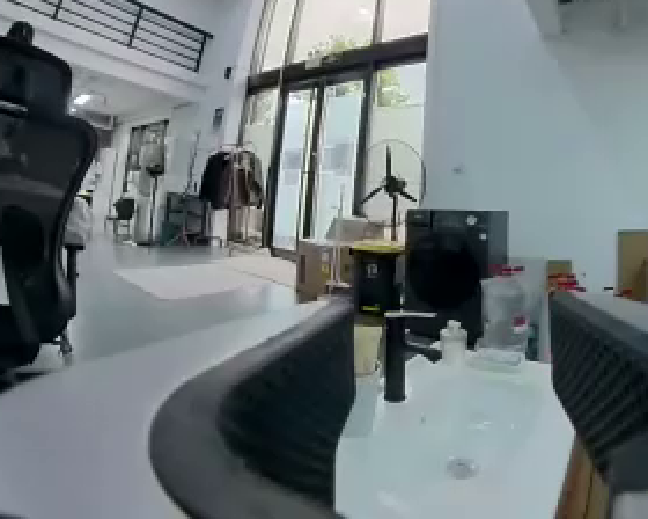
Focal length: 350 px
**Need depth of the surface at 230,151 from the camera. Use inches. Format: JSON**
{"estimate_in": 183.7}

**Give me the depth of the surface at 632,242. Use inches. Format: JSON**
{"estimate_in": 72.4}

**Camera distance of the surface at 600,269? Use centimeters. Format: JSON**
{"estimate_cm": 206.6}

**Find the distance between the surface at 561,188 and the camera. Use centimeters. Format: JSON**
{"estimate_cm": 217.2}

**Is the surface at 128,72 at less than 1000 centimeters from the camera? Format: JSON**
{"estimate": true}

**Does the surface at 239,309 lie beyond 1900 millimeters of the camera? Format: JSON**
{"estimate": true}

